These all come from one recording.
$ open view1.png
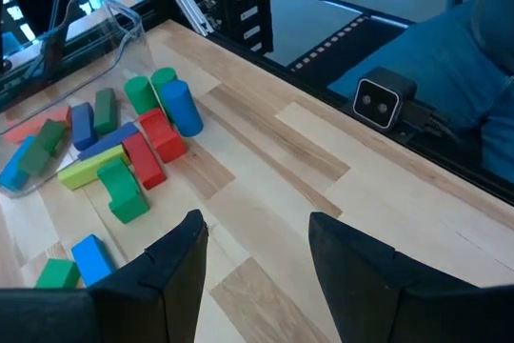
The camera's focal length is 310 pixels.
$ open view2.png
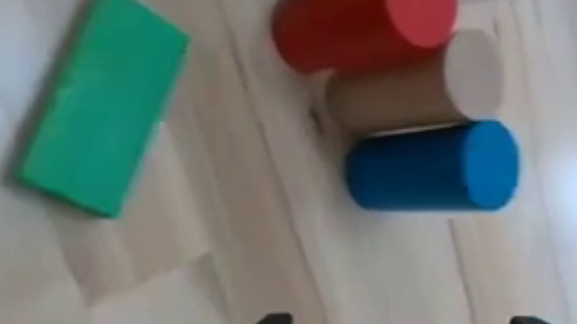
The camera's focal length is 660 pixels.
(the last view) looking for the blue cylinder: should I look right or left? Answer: Right.
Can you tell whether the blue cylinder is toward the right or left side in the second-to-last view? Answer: Left.
